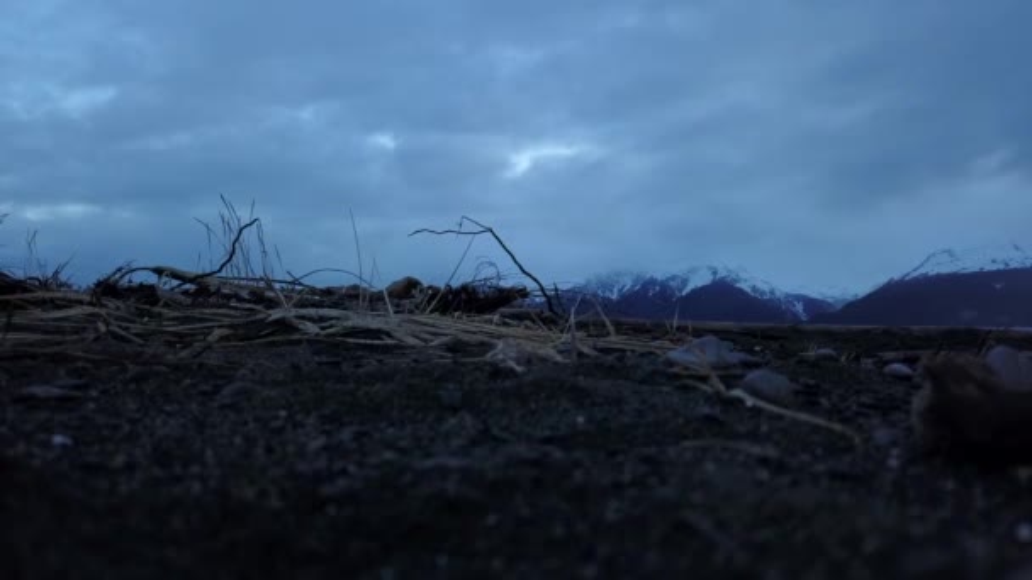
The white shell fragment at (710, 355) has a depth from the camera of 81cm.
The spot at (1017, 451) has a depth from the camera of 55cm.
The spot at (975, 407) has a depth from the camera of 56cm.
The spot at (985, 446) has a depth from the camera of 56cm.
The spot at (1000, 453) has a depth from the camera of 56cm.
